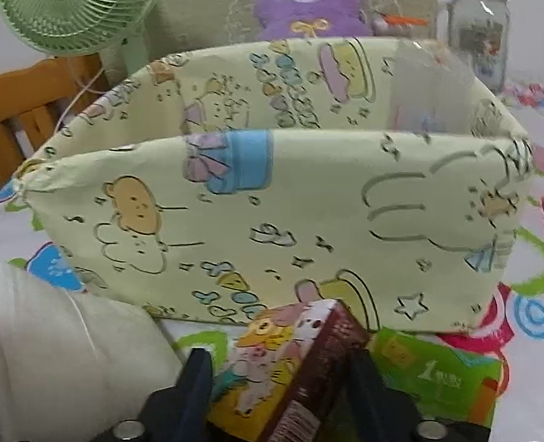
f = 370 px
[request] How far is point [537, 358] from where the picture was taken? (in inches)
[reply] 5.1 inches
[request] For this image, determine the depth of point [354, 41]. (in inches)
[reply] 8.4 inches
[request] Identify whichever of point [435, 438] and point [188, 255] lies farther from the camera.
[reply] point [188, 255]
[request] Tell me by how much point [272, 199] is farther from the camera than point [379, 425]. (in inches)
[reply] 1.7 inches
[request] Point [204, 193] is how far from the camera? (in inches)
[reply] 4.6 inches
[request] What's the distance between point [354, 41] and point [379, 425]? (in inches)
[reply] 8.5 inches
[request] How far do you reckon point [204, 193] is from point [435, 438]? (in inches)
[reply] 3.8 inches
